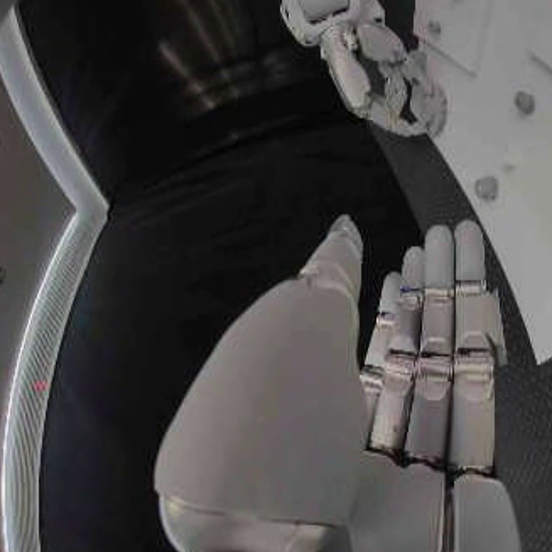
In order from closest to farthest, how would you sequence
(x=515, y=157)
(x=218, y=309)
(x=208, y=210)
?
(x=515, y=157) < (x=218, y=309) < (x=208, y=210)

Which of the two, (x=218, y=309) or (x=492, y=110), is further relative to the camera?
(x=218, y=309)

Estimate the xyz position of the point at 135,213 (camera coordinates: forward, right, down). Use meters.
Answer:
(1.561, -1.039, -0.385)

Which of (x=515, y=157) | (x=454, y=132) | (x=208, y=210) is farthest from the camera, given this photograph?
(x=208, y=210)

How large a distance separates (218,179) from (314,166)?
0.64 meters

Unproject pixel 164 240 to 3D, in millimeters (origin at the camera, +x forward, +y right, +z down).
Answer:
(1261, -637, -171)

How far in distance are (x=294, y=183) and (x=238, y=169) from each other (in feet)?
1.49

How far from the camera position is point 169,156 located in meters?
1.69

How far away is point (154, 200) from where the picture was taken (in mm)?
1602

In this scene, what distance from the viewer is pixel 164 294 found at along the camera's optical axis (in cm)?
101.0

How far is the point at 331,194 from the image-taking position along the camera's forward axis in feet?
3.95

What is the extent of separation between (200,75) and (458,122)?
1.67 m

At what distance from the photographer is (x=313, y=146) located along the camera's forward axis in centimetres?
161.9

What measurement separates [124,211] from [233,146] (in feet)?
3.10

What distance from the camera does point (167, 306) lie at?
3.163 feet

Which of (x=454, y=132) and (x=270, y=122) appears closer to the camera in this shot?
(x=454, y=132)

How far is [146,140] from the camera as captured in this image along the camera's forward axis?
157.2 cm

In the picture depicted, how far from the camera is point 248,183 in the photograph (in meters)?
1.43

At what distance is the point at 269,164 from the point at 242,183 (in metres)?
0.23

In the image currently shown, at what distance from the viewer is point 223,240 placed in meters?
1.14

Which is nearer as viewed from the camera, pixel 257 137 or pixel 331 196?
pixel 331 196

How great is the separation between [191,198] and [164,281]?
58.4 centimetres

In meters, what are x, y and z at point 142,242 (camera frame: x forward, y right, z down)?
(1.314, -0.817, -0.180)
